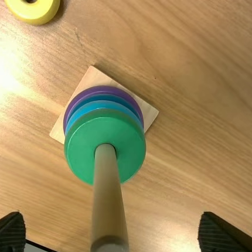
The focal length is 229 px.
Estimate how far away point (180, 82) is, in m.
0.242
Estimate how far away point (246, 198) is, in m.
0.299
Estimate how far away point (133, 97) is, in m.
0.228
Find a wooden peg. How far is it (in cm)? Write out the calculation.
Pixel: (108, 217)
Opposite edges: (92, 204), (123, 204)
Span in the image = 123 - 92 = 31 px
Real span ~ 1.3 cm
Depth = focal length * real span / span in the image = 229 * 1.3 / 31 = 9.6 cm
